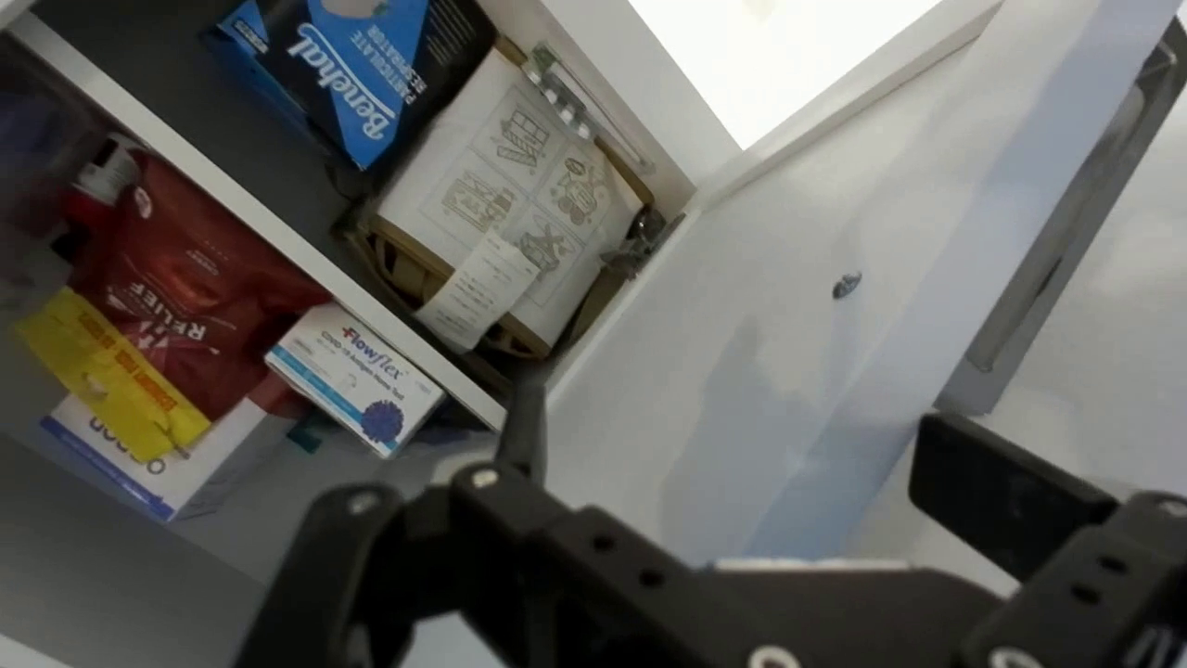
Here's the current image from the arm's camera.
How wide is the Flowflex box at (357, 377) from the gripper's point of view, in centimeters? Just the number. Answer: 6.5
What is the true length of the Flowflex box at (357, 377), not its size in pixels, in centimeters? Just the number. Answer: 11.7
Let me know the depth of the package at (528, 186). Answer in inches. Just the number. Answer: 22.2
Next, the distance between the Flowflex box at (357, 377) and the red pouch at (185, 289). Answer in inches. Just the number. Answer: 4.9
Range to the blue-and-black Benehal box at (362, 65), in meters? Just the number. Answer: 0.507
